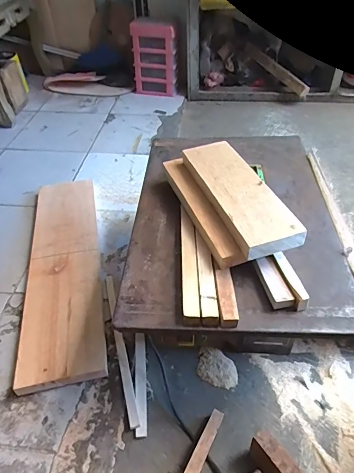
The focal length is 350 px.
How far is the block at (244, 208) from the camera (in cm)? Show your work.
Endpoints: (210, 143), (281, 251)
Real span ≈ 20.4 cm
Span in pixels = √((281 - 210)² + (251 - 143)²) = 129 px
Depth = focal length · real span / span in pixels = 350 · 20.4 / 129 = 55.3 cm
